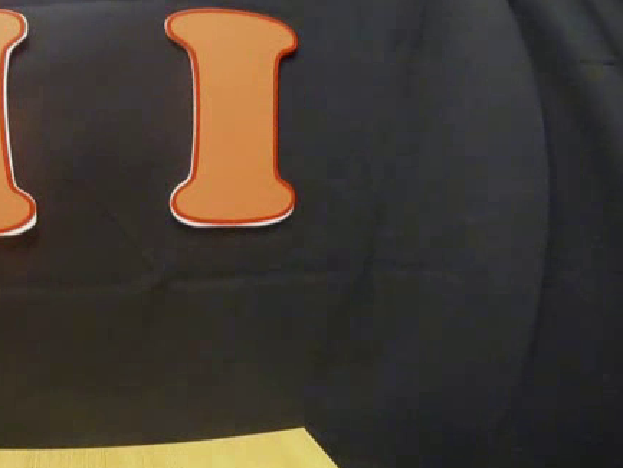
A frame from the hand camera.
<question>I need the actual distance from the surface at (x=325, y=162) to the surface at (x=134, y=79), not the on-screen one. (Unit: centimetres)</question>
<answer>About 28 centimetres, straight-line.</answer>
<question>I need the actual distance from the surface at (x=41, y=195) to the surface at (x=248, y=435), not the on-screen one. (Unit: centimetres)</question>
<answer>About 53 centimetres, straight-line.</answer>
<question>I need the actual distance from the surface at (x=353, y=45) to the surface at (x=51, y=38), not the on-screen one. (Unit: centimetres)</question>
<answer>About 41 centimetres, straight-line.</answer>
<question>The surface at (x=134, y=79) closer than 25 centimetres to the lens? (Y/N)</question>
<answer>N</answer>
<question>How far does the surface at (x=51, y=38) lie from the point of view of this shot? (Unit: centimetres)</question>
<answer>44 centimetres from the camera.</answer>
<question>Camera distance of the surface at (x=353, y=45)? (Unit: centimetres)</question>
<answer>Depth: 64 centimetres.</answer>
